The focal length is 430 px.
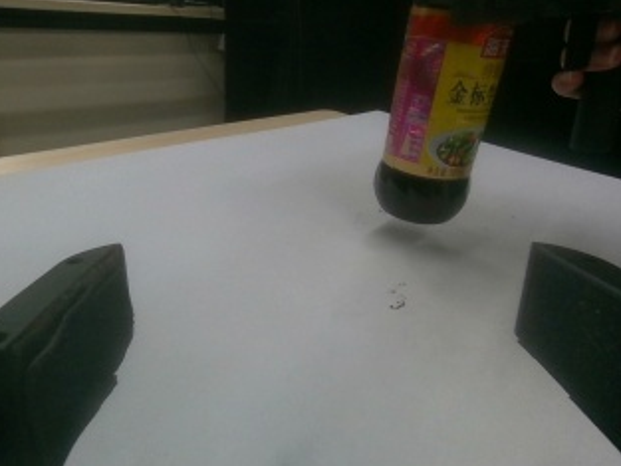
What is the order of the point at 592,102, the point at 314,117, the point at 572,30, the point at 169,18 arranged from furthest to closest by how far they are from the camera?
the point at 169,18 > the point at 314,117 > the point at 592,102 > the point at 572,30

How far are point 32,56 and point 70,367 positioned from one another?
1.572m

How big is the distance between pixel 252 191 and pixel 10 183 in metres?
0.198

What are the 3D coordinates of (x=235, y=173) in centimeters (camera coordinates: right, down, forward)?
(-7.3, -5.7, 41.0)

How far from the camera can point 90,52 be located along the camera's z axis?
55.40 inches

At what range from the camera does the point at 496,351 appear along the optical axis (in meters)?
0.241

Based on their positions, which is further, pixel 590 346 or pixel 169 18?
pixel 169 18

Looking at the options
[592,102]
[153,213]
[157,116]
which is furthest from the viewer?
[157,116]

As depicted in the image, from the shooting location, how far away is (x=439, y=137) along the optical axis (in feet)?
0.907

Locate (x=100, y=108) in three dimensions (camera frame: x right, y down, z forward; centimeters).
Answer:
(-76.5, -45.5, 151.4)

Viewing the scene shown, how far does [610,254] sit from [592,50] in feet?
0.618

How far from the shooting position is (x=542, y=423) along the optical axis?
203 mm

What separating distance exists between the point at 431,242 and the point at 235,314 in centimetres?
17.6

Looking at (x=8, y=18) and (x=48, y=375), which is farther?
(x=8, y=18)

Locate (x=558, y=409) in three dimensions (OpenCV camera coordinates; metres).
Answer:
(0.118, 0.084, 0.211)

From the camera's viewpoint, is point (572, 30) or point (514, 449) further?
point (572, 30)

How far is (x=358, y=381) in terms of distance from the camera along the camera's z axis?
20.8 cm

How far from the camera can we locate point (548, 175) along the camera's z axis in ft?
1.745

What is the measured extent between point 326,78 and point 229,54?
52.7 cm

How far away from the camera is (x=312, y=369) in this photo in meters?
0.211

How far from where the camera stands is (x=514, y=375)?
0.744 ft

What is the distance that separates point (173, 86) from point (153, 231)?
160.0 cm

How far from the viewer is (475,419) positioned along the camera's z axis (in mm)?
199
